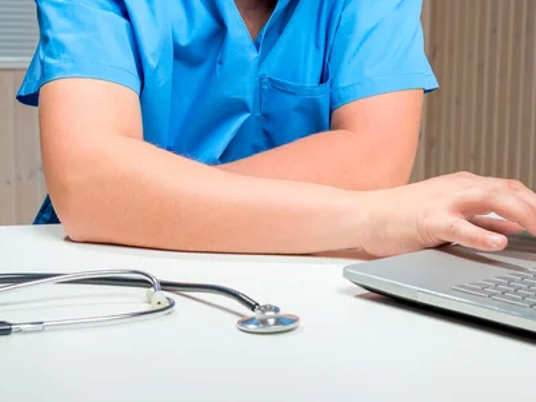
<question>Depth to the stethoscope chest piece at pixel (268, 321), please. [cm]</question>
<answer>approximately 101.2 cm</answer>
